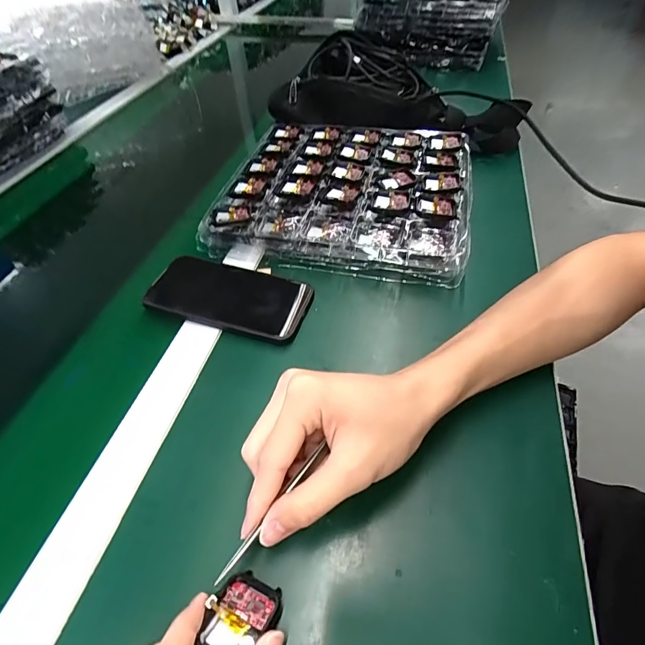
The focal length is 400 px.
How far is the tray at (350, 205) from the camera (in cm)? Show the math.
Opposite edges: (201, 219), (470, 251)
True size across the view ~ 33.6 cm
Size in pixels = sqrt((470 - 201)**2 + (251 - 219)**2) = 271 px
Depth = focal length * true size / size in pixels = 400 * 33.6 / 271 = 49.6 cm
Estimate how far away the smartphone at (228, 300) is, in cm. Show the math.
Opposite edges: (156, 279), (304, 316)
True size across the view ~ 15.6 cm
Size in pixels = sqrt((304 - 156)**2 + (316 - 279)**2) = 153 px
Depth = focal length * true size / size in pixels = 400 * 15.6 / 153 = 40.8 cm
